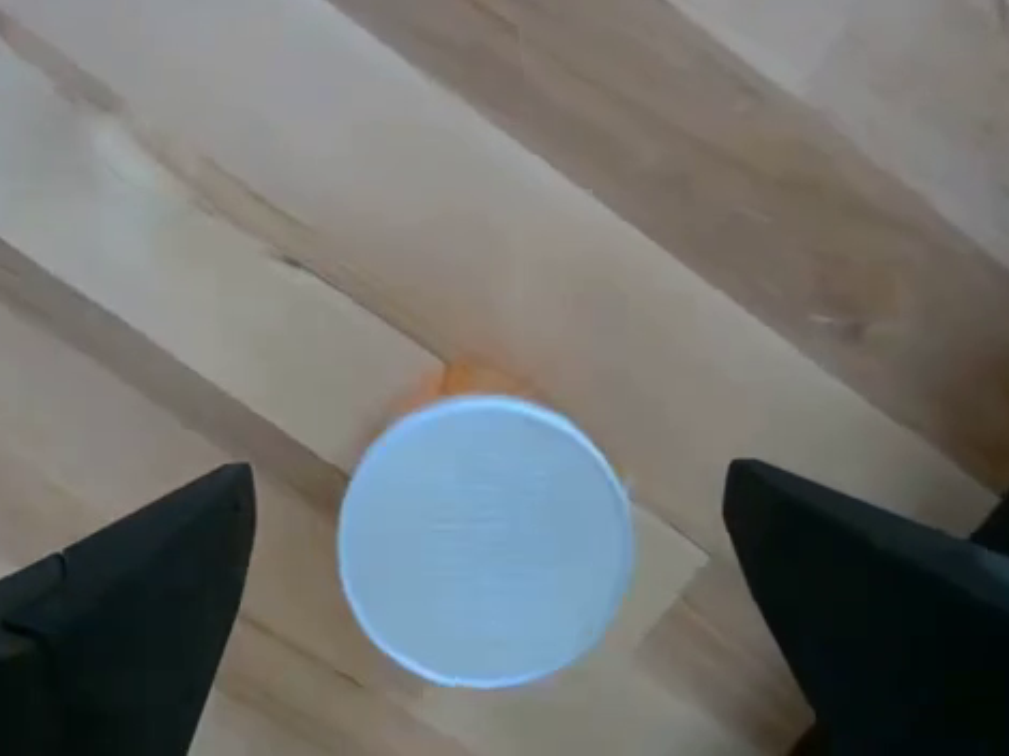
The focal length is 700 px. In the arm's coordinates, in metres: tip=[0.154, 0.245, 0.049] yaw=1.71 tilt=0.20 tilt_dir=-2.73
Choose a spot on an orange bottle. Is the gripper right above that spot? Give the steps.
Orange bottle: pixel (484, 540)
Going straight down, the gripper lands at: (501, 486)
Error right in the image ≈ -0.002 m
Error up in the image ≈ -0.009 m
Image right, in the arm's axes = (cos(yaw), sin(yaw)) = (cos(1.71), sin(1.71)) = (-0.139, 0.990)
Image up, in the arm's axes = (-sin(yaw), cos(yaw)) = (-0.990, -0.139)
Move = error right × image right + error up × image up = -0.002 × (-0.139, 0.990) + (-0.009) × (-0.990, -0.139) = (0.009, -0.001) m
Goal = tip + move = (0.154, 0.245) + (0.009, -0.001) = (0.163, 0.244) m
Distance to move = √(0.009² + (-0.001)²) = 0.009 m
Lined up (within 0.02 m)? 0.009 < 0.02, so yes
